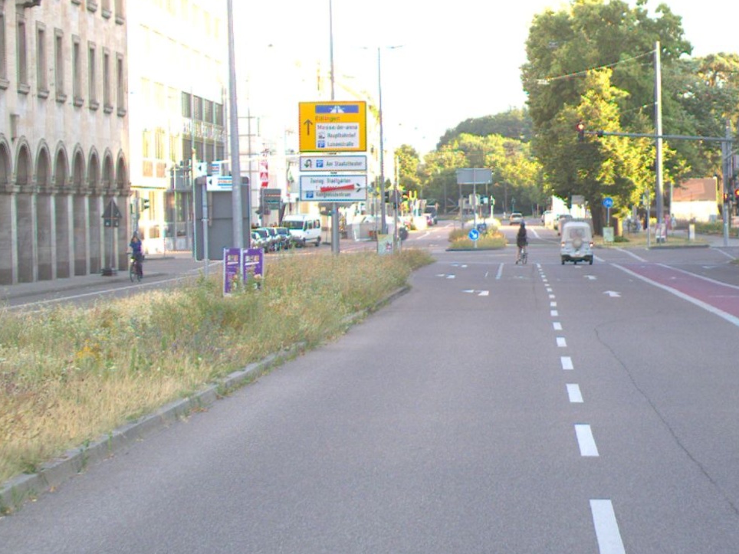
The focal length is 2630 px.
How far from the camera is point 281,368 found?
91.3 ft

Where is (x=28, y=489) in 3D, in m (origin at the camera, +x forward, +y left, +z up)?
(14.65, 1.89, -1.17)

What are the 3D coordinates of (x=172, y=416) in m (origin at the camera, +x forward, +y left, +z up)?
(20.13, 1.50, -1.06)

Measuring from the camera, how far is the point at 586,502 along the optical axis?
50.0 feet

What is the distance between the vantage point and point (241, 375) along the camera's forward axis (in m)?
24.7

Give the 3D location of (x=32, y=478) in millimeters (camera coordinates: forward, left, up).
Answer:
(15004, 1911, -1136)

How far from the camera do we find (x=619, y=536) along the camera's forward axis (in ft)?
44.1

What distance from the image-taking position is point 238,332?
1094 inches

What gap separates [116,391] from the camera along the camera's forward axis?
69.0ft

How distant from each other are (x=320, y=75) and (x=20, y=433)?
6068 centimetres

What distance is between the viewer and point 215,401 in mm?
22201

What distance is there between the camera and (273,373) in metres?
26.7

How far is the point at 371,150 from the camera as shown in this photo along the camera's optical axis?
7627 centimetres
